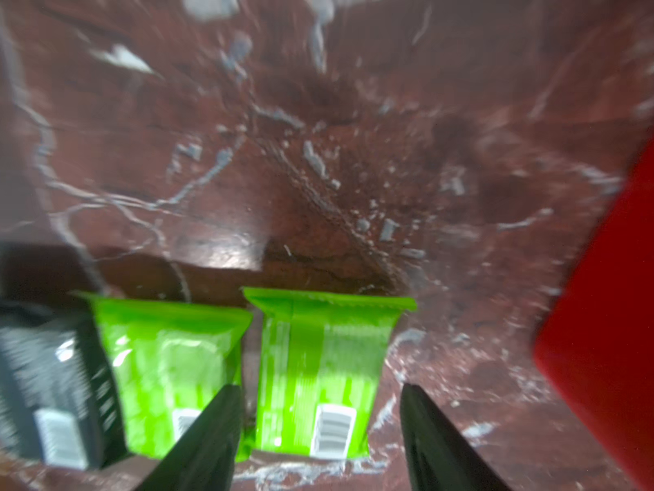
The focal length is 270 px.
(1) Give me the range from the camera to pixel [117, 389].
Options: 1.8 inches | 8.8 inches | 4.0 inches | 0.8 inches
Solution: 4.0 inches
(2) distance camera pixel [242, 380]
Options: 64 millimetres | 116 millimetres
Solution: 116 millimetres
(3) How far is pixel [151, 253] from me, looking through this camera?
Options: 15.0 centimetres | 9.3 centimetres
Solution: 9.3 centimetres
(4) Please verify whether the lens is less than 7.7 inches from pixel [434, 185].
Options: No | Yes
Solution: Yes
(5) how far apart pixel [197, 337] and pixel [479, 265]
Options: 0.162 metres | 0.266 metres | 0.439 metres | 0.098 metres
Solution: 0.098 metres
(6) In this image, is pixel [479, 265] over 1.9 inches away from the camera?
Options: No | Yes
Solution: Yes
